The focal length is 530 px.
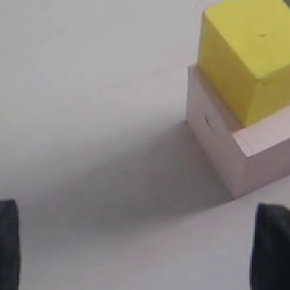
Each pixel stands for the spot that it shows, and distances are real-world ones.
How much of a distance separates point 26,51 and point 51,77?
0.04m

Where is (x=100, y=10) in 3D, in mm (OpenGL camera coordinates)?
(-43, 132, -516)

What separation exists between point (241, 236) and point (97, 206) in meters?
0.11

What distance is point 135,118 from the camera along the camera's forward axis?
0.46 metres

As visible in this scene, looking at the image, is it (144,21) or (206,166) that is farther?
(144,21)

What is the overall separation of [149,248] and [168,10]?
0.767ft

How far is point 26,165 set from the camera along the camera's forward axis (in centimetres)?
44.2

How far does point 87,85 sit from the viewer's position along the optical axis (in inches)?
18.73

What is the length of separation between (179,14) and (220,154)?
0.17 meters

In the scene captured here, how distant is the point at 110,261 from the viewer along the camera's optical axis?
404mm

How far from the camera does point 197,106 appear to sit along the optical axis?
40.8 centimetres

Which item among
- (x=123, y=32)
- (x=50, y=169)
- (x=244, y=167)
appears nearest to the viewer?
(x=244, y=167)

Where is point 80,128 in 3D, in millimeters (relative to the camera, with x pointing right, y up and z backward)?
(-55, 14, -456)

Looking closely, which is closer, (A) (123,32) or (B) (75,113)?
(B) (75,113)

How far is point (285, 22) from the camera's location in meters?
0.33

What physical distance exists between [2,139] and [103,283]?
0.15 metres

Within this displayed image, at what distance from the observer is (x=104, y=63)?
19.15 inches

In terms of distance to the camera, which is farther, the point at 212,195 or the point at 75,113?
the point at 75,113

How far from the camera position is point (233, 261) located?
1.316 ft

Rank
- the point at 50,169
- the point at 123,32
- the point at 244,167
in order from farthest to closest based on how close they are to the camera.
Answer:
the point at 123,32
the point at 50,169
the point at 244,167

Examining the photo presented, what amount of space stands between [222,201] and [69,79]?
175 mm

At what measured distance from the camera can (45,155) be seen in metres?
0.45

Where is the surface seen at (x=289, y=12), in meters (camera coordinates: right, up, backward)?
(0.089, 0.082, -0.329)
